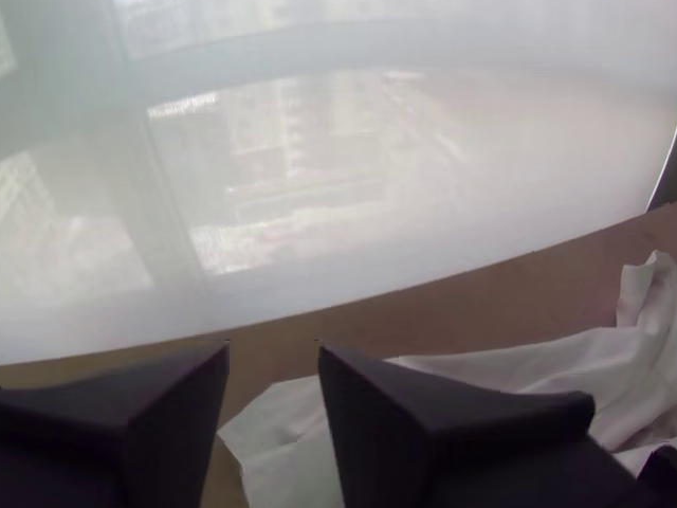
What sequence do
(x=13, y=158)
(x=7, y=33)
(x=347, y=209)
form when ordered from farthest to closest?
(x=347, y=209) > (x=13, y=158) > (x=7, y=33)

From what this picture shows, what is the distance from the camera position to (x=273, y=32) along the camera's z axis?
1.152ft

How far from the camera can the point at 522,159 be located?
0.58m

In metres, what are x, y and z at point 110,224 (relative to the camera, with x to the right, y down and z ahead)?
(-0.323, -0.044, 0.447)

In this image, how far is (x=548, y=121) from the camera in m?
0.54

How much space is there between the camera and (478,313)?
0.33 metres

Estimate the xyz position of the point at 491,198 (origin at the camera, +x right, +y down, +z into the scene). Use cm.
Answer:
(28.4, -10.0, 62.5)

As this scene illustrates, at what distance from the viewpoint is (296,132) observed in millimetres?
448

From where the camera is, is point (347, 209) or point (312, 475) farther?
point (347, 209)

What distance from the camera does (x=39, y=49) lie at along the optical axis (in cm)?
25.5

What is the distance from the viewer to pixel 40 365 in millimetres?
274

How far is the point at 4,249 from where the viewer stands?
1.296ft

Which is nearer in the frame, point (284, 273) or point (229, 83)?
point (229, 83)

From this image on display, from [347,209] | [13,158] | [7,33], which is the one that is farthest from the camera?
[347,209]

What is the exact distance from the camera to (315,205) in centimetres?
53.3

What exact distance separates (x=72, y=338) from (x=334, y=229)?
551mm

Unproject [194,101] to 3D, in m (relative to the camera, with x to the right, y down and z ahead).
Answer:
(-0.163, -0.183, 0.378)

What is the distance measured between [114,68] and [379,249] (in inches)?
19.24

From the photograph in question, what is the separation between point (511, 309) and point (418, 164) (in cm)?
27.9

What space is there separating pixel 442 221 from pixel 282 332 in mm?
409

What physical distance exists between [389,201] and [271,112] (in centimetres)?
23.5

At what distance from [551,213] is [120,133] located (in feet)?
2.67

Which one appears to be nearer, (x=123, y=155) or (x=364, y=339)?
(x=364, y=339)
